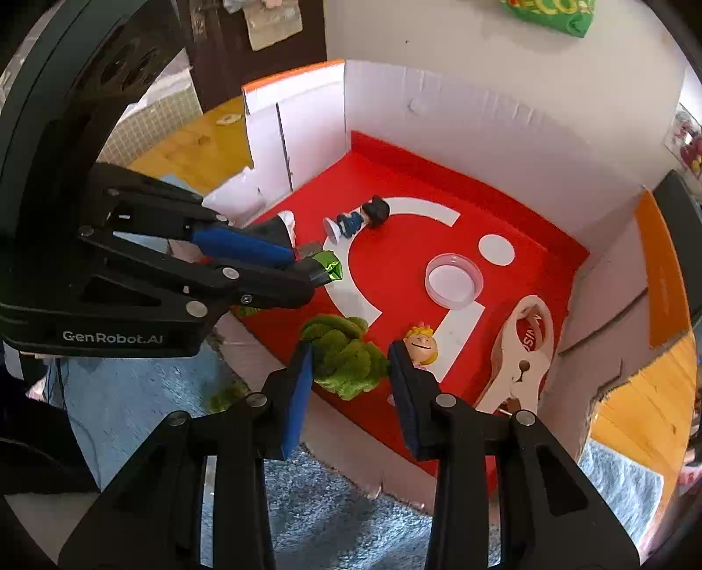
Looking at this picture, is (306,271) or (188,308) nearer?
(188,308)

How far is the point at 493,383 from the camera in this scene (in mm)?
121

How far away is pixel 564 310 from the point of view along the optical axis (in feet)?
0.528

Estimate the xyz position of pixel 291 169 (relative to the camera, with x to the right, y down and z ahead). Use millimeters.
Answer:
(-51, -101, 228)

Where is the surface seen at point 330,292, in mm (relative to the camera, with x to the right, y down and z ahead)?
(-12, 8, 180)

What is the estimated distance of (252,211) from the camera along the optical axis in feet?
0.717

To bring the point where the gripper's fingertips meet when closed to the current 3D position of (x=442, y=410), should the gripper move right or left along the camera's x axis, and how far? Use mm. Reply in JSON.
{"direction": "right", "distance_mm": 27}

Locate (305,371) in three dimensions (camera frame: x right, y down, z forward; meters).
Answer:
(-0.016, 0.034, 0.098)

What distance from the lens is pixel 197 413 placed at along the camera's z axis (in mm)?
138

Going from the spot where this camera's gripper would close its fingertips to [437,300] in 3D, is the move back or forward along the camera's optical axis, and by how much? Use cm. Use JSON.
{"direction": "forward", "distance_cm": 4.4}

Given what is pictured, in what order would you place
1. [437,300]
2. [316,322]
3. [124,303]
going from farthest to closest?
[437,300]
[316,322]
[124,303]

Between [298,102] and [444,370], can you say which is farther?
[298,102]

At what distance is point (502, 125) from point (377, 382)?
193mm

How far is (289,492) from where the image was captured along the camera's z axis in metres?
0.114

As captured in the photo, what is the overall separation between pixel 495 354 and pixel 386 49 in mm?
1419

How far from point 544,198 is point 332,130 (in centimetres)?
20.4

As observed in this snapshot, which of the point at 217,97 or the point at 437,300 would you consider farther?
the point at 217,97

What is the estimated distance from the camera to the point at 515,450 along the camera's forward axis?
0.172 ft

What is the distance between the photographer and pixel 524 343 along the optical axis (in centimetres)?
14.8

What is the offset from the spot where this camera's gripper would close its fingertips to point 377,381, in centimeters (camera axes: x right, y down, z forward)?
(1.1, 0.7, -1.9)

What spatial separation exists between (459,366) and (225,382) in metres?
0.144

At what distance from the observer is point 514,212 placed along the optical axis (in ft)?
0.633

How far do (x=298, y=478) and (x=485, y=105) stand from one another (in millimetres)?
273

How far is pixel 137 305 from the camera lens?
0.065 m

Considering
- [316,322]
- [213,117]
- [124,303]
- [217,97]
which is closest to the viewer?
[124,303]

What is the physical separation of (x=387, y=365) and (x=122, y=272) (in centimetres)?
10.8

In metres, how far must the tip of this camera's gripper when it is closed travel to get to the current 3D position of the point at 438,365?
0.057
